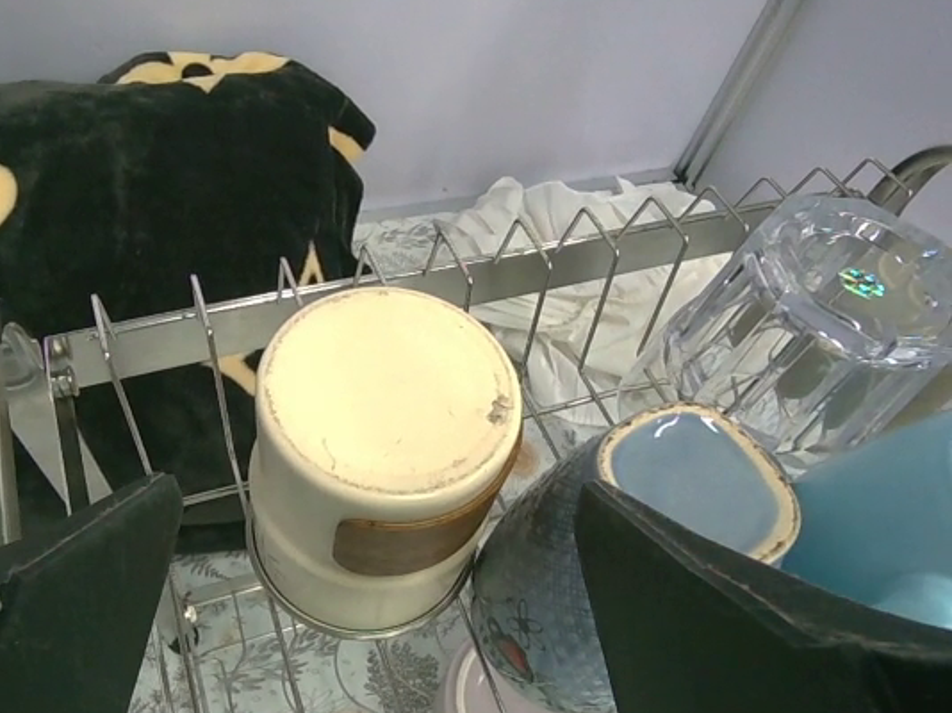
Sideways bump of the light blue cup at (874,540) with the gripper: trailing edge is left or right, camera view?
[a] left [b] right
Answer: a
Rotate the picture so its left edge becomes the top. Is the light blue cup now above or below the mug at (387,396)?
[a] below [b] above
Answer: a
If the camera pans steadily, which direction, left or right, keeps the cloth at (38,196) in view the longest?
[a] left [b] right
Answer: a
